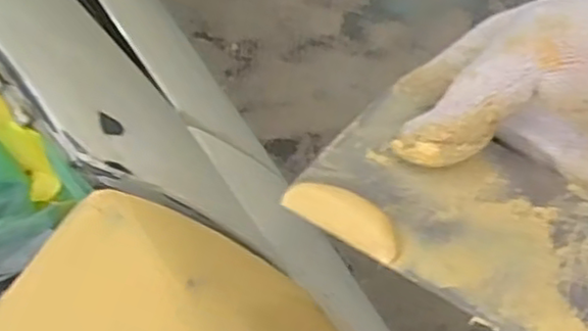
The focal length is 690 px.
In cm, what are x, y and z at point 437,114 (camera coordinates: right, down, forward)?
(5.8, -2.0, 27.9)

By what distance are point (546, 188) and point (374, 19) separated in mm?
1166

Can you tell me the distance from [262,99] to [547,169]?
1.074 metres

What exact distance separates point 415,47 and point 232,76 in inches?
14.82

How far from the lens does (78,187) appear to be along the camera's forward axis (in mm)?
315

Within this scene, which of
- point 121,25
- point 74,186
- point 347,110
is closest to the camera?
point 74,186

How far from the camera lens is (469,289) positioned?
27.1cm

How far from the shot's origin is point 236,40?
1399mm

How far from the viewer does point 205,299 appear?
0.950ft

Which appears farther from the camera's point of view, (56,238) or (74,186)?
(74,186)

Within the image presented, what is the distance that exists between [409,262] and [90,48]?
0.194m

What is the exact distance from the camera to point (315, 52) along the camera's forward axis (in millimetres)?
1394

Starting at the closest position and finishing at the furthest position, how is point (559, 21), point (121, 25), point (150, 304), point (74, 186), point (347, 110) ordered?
1. point (559, 21)
2. point (150, 304)
3. point (74, 186)
4. point (121, 25)
5. point (347, 110)

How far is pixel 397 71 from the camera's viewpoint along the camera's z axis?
1.388 m

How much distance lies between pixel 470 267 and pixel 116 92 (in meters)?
0.189

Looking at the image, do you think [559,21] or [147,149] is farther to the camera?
[147,149]

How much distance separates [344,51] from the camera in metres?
1.397

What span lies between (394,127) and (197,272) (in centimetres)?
10.6

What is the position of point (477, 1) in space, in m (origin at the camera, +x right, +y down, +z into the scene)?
(0.380, -0.339, 1.448)

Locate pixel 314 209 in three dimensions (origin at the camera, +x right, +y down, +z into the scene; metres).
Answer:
(0.008, 0.018, 0.278)

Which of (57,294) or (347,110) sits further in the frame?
(347,110)

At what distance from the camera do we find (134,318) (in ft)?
0.906

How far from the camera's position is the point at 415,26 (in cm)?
141.6
